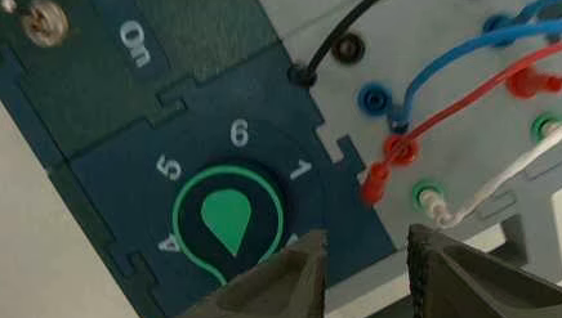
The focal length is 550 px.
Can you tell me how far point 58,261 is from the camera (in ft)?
1.092

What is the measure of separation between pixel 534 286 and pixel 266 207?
12.5 cm

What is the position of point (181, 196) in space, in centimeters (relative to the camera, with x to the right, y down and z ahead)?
(-3.6, 1.4, 20.9)

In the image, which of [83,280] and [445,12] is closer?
[445,12]

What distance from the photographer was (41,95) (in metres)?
0.229

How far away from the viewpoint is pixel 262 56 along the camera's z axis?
0.219 m

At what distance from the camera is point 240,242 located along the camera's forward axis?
21.1 centimetres

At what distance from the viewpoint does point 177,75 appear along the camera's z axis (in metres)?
0.223

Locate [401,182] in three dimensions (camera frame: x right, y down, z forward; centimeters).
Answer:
(5.0, 1.0, 22.4)

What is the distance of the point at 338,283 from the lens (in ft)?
0.766

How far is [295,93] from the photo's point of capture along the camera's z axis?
22.1cm

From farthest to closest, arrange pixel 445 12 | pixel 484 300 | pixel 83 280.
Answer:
1. pixel 83 280
2. pixel 445 12
3. pixel 484 300

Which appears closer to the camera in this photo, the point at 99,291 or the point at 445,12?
the point at 445,12

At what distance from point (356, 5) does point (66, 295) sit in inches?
9.55

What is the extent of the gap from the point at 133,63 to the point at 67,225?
0.144 m

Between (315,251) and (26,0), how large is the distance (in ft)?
0.555

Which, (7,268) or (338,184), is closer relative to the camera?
(338,184)

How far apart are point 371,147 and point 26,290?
233 millimetres

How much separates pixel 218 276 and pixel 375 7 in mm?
121

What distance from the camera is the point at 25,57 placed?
226 mm

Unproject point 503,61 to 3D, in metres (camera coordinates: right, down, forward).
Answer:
(0.090, -0.040, 0.212)

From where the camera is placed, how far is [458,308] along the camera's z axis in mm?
101

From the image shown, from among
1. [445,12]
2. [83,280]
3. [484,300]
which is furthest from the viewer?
[83,280]
